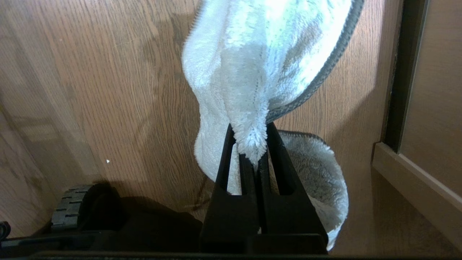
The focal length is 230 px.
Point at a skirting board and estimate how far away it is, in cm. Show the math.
Location: (414, 180)
Edges: (412, 204), (435, 179)
Size in pixels = √((435 − 412)² + (204 − 179)²) = 34 px
Real size ≈ 6.4 cm
Depth = focal length × real size / size in pixels = 230 × 6.4 / 34 = 43.3 cm
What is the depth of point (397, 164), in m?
0.471
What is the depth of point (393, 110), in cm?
48.4
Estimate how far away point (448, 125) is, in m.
0.376
